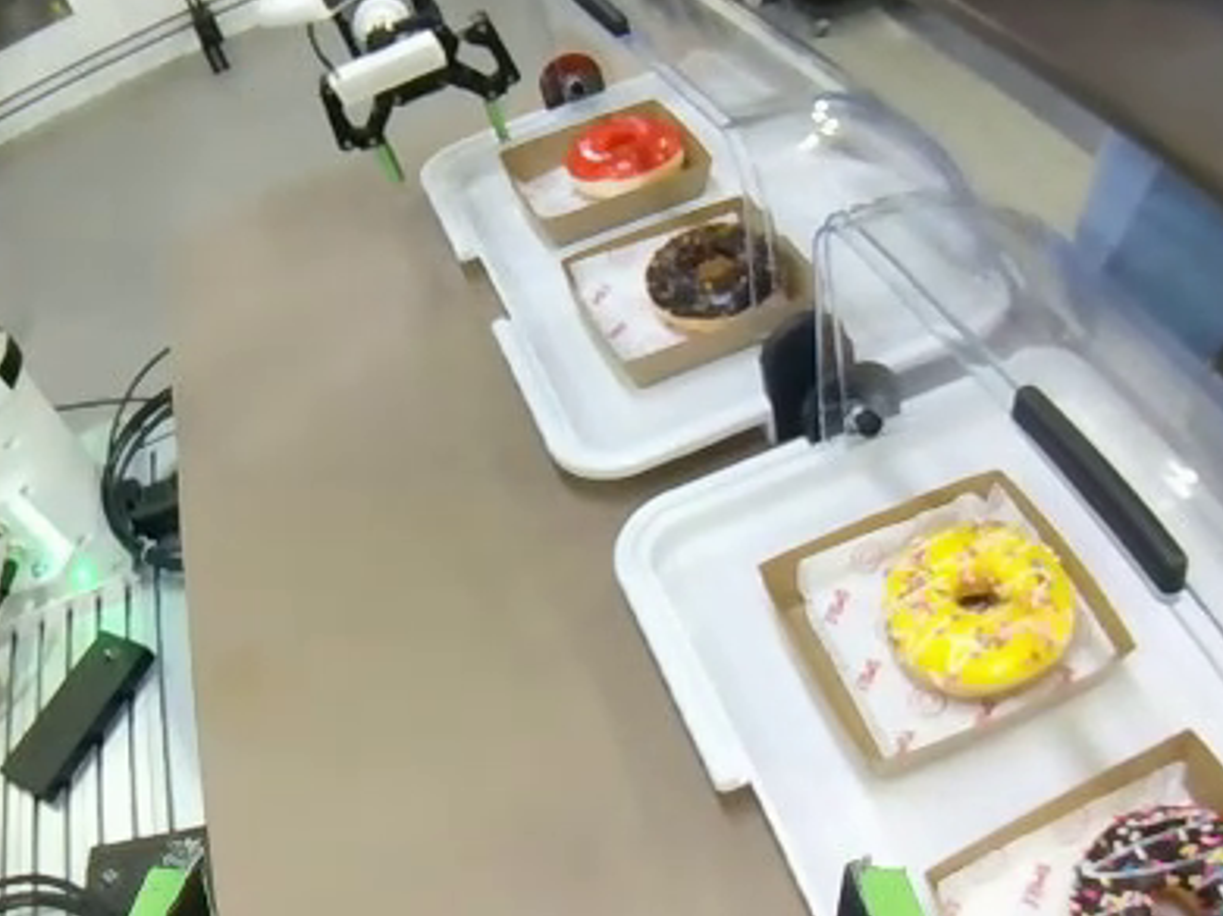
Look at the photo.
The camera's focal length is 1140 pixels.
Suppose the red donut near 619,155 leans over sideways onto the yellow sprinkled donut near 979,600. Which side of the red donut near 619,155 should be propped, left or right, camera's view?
Right
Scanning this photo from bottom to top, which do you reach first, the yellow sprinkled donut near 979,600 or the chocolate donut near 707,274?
The yellow sprinkled donut
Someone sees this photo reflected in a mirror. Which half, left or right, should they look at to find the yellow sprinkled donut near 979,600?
Left
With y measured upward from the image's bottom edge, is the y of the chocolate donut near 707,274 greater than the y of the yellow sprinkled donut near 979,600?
Yes
